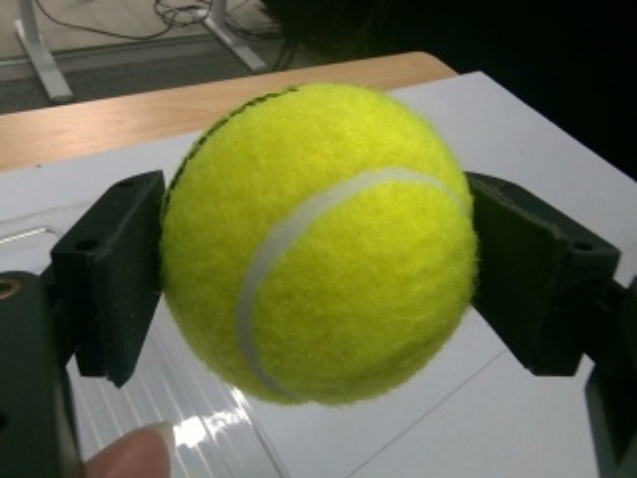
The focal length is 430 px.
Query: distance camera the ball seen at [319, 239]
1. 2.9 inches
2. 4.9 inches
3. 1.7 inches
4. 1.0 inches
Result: 1
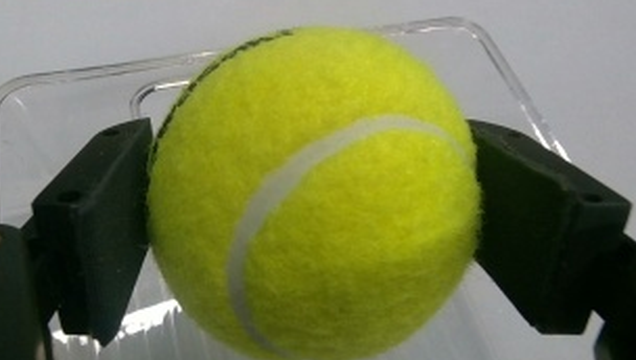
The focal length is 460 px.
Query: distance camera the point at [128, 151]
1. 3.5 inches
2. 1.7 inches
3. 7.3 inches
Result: 1
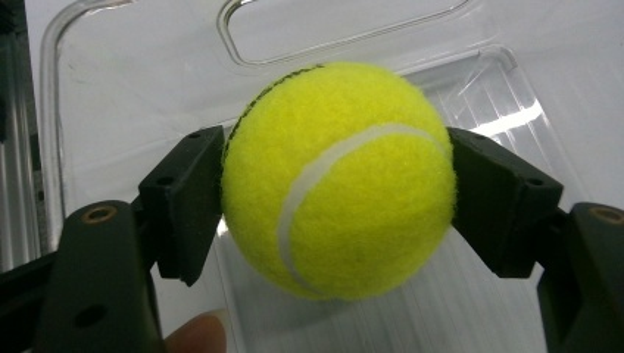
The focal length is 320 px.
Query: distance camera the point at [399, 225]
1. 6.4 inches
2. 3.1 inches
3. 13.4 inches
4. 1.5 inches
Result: 2
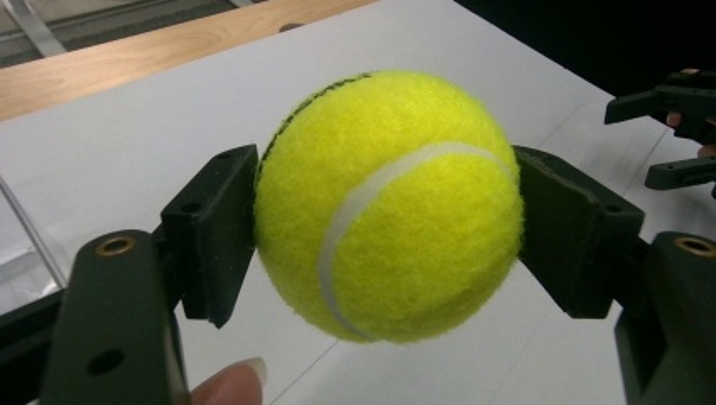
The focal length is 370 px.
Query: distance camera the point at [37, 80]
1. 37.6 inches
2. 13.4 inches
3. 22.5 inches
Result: 2
